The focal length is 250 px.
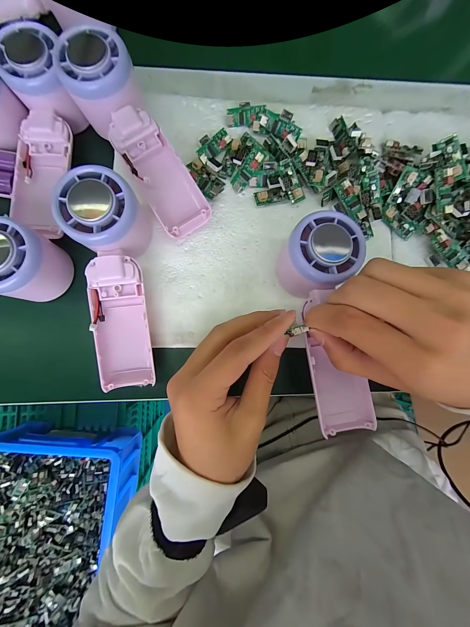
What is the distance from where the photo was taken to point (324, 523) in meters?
0.222

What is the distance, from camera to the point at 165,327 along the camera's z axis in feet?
0.731

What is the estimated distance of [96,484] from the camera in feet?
1.491

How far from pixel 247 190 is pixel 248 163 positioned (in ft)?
0.072

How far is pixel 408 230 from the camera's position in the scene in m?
0.239

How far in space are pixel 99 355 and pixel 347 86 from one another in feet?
1.236

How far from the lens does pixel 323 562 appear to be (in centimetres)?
19.6

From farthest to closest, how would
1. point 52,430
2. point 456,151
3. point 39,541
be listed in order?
1. point 52,430
2. point 39,541
3. point 456,151

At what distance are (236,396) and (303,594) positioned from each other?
0.506ft

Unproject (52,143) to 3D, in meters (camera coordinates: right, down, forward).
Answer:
(-0.164, -0.153, 0.222)

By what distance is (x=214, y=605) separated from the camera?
216mm

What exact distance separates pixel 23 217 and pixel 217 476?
0.864ft

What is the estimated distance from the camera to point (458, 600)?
149 mm

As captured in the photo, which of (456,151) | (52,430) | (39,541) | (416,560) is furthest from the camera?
(52,430)

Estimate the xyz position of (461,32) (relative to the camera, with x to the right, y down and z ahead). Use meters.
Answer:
(0.529, -0.656, 0.578)

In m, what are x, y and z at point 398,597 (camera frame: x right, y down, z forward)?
(0.110, 0.192, 0.167)

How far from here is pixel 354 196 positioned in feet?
0.756

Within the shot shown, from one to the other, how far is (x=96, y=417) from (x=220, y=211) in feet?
1.783

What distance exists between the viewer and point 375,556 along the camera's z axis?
190mm

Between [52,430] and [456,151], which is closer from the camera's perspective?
[456,151]

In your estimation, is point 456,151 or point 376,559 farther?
point 456,151

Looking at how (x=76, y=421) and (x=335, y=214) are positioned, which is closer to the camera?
(x=335, y=214)

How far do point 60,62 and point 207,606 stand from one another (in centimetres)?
45.6
